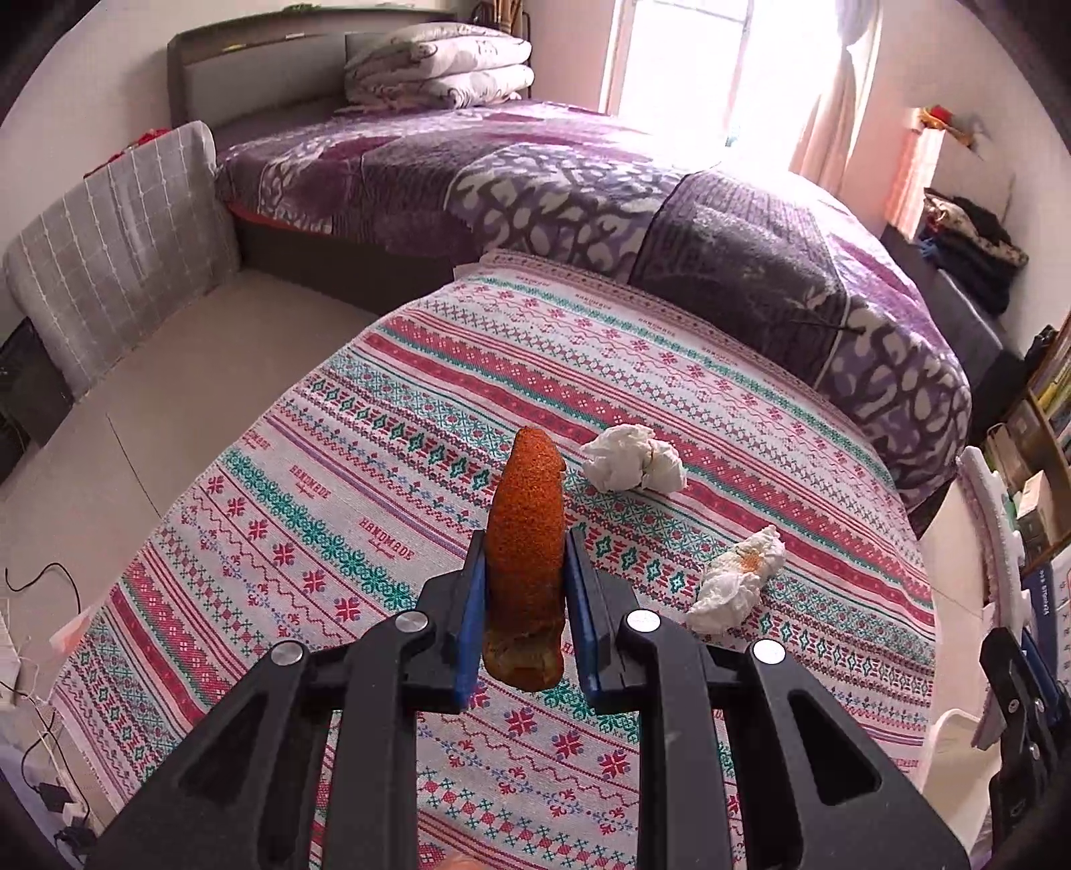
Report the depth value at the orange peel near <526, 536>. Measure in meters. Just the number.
0.103
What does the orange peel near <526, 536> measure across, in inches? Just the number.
0.8
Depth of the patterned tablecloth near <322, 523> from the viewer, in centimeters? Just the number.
23.3
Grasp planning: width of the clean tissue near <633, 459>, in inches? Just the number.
1.7
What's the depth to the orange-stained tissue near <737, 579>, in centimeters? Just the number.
20.5
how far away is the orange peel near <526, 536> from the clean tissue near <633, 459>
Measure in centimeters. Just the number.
16.1
